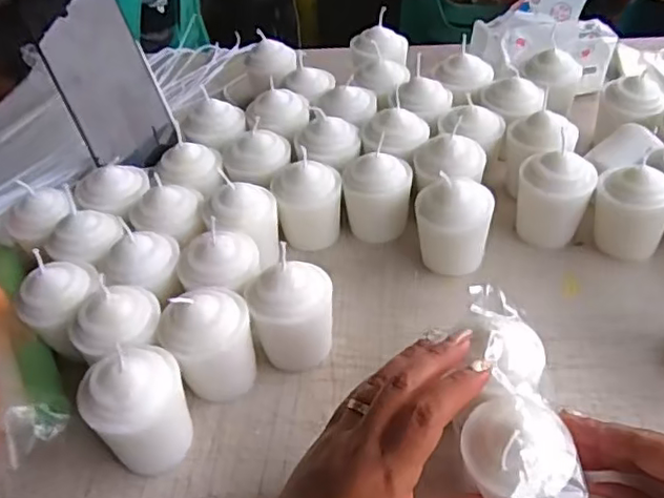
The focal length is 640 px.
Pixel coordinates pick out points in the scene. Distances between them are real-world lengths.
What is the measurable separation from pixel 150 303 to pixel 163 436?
0.091 metres

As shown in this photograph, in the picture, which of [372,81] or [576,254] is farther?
[372,81]

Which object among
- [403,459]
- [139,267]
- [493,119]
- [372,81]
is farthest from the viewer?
[372,81]

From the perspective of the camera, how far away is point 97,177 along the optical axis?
1.698 feet

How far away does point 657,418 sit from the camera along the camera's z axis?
1.297ft

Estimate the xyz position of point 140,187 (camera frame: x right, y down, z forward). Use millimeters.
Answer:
(-158, -51, 527)

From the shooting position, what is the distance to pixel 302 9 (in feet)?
7.124

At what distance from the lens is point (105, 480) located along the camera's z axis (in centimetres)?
40.3

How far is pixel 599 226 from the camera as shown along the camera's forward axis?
0.504 metres

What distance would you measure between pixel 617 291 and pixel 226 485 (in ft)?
1.025

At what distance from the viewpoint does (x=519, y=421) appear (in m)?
0.328

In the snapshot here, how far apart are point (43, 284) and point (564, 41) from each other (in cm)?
52.4

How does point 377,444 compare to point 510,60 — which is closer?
point 377,444

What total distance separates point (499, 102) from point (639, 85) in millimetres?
120

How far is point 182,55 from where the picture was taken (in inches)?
30.86

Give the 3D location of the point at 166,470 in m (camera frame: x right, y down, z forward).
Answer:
(-0.103, 0.138, 0.399)

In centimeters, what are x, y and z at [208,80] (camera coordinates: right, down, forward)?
(-14.6, -20.0, 75.8)

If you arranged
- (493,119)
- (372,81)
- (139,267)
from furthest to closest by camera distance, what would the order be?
1. (372,81)
2. (493,119)
3. (139,267)

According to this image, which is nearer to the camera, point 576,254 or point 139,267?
point 139,267

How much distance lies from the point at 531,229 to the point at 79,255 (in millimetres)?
348

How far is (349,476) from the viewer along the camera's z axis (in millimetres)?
313

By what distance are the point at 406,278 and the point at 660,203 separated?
0.645ft

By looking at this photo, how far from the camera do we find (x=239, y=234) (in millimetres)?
452
